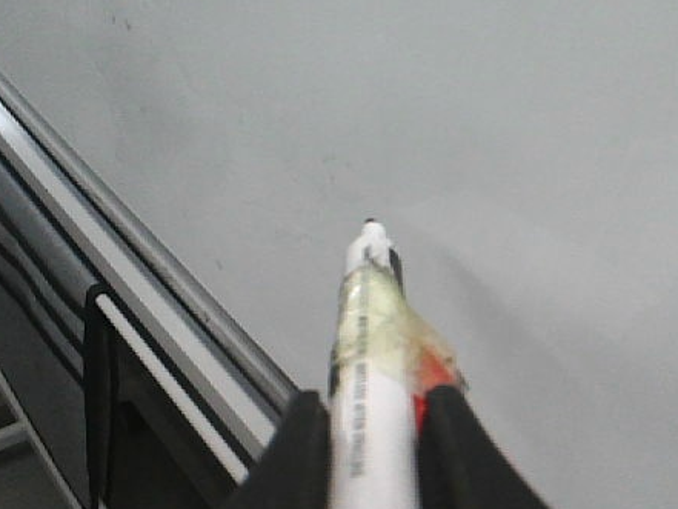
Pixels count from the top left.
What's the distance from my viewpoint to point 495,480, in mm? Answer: It's roughly 85 mm from the lens.
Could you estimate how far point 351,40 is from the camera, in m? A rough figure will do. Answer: The camera is 0.29 m from point 351,40.
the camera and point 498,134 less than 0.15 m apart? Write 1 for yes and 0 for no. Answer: 0
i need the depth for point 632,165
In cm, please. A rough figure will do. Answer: Estimated at 21 cm.
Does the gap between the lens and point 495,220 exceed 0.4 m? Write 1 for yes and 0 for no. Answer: 0
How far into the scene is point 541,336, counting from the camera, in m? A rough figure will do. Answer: I'd say 0.25 m.
